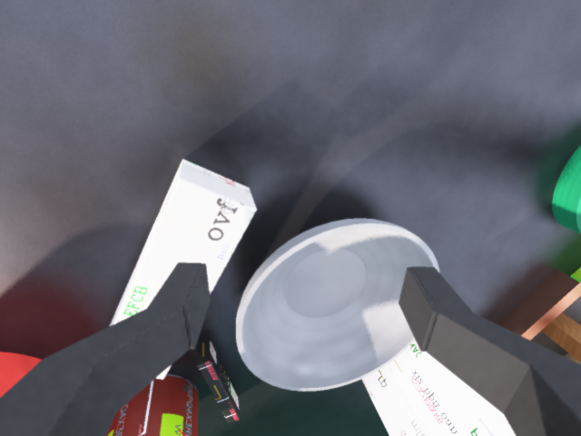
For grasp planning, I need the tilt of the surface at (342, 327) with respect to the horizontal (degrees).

Around 29°.

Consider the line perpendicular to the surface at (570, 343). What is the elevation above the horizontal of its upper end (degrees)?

Around 0°.

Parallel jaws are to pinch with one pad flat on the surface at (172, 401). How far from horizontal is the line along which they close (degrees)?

Around 0°.

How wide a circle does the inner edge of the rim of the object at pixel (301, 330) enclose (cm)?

Around 11.8 centimetres.

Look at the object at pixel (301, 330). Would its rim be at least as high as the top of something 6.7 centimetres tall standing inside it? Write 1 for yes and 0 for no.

0

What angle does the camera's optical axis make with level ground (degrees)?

Around 59°.

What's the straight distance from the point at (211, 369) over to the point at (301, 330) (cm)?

Around 6.2 centimetres.

